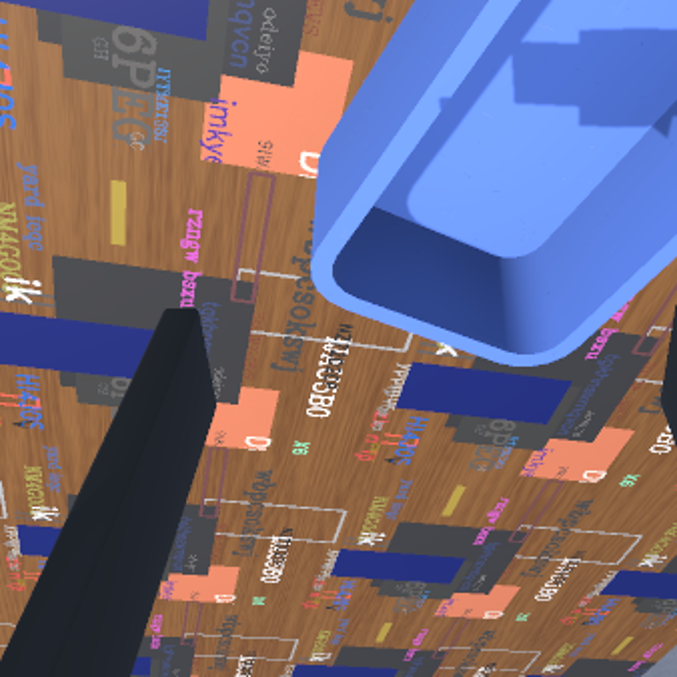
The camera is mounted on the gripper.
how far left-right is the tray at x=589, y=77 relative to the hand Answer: 44 mm to the right
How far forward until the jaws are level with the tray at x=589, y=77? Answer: 132 mm
